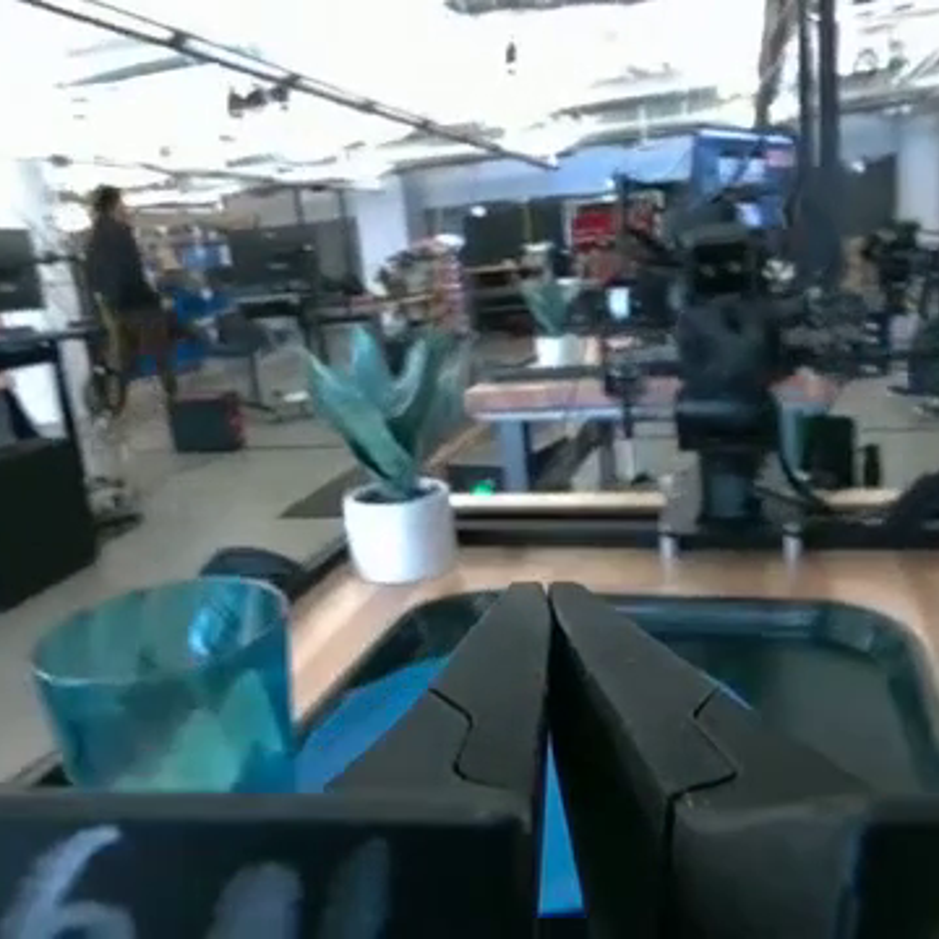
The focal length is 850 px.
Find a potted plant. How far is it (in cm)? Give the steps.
Pixel: (392, 413)
Edges: (388, 363), (388, 582)
Size in the image = 582 - 363 = 219 px
Real size ≈ 20.5 cm
Distance = focal length * real size / size in the image = 850 * 20.5 / 219 = 79.6 cm
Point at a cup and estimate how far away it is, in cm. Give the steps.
Pixel: (194, 726)
Edges: (37, 684), (288, 684)
Size in the image = 288 - 37 = 251 px
Real size ≈ 8.3 cm
Distance = focal length * real size / size in the image = 850 * 8.3 / 251 = 28.1 cm
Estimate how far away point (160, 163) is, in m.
5.400
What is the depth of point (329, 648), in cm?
66.8
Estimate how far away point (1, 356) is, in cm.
415.2
